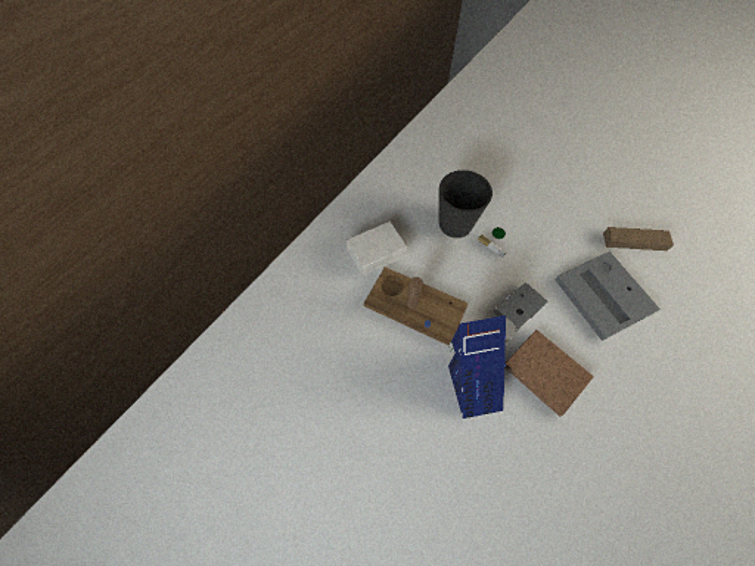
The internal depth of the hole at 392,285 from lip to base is 1.0 cm.
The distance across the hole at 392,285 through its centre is 3.2 cm.
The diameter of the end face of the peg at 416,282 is 1.6 cm.
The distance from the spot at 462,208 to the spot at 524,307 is 17.6 cm.
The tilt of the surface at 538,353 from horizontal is 0 deg.
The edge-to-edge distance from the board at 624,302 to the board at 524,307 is 3.6 cm.
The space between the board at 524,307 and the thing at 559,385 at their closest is 1.5 cm.
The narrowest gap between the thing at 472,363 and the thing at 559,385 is 1.6 cm.
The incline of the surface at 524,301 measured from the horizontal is 1 deg.
